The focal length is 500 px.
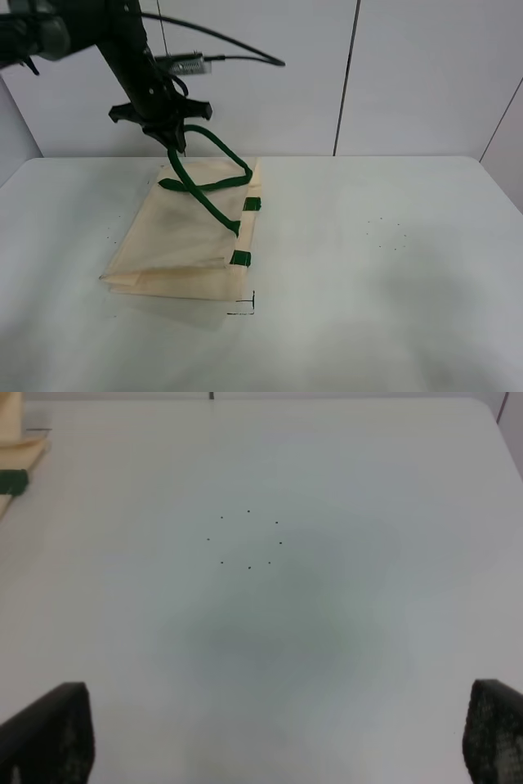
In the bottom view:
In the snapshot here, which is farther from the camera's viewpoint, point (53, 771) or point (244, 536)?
point (244, 536)

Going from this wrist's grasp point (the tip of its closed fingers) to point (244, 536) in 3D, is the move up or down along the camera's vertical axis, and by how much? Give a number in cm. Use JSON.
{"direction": "up", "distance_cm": 8.6}

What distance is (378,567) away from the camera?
498mm

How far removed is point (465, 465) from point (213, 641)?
0.399 metres

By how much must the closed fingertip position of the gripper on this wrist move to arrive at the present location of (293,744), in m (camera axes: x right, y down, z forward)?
(0.020, 0.086, 0.251)

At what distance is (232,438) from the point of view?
663 millimetres

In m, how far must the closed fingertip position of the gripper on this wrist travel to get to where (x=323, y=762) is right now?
0.263

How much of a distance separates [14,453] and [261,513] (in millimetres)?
327

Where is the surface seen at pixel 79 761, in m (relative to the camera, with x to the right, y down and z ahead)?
(-0.045, 0.042, 0.123)

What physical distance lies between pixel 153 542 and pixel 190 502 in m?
0.075

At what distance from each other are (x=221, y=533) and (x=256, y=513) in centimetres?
5.2

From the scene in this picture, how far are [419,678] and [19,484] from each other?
1.588 feet

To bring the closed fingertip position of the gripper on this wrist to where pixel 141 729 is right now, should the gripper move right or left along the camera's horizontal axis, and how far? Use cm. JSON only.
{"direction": "left", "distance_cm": 9.5}

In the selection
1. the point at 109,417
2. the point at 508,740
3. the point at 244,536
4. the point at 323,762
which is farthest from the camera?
the point at 109,417

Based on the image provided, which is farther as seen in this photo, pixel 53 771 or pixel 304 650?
pixel 304 650

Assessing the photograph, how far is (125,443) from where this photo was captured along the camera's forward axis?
0.656 metres

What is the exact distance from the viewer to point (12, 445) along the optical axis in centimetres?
63.0

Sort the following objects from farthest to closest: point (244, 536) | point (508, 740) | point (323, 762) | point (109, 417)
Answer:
point (109, 417)
point (244, 536)
point (323, 762)
point (508, 740)

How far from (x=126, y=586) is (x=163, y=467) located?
201mm

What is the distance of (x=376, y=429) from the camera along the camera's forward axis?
0.677 metres

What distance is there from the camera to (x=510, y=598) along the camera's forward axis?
0.470 meters

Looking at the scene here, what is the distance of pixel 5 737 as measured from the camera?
3.82 inches

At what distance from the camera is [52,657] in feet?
1.414

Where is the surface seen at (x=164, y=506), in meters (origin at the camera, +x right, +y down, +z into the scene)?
(-0.114, -0.095, 0.570)

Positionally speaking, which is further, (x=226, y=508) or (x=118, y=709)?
(x=226, y=508)

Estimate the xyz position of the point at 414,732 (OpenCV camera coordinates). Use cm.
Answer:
(11.3, 10.8, 37.7)

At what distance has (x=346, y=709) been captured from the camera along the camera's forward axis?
1.277 ft
